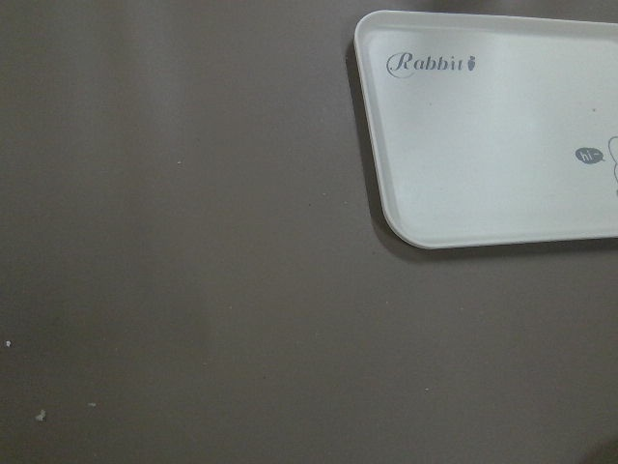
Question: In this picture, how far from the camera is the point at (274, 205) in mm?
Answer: 329 mm.

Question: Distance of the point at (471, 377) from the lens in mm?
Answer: 310 mm.

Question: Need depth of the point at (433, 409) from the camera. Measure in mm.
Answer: 298 mm.

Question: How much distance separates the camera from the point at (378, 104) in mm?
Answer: 373 mm.

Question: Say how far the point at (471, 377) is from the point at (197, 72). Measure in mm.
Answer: 307 mm.

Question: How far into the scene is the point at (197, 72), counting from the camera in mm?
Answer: 357 mm.

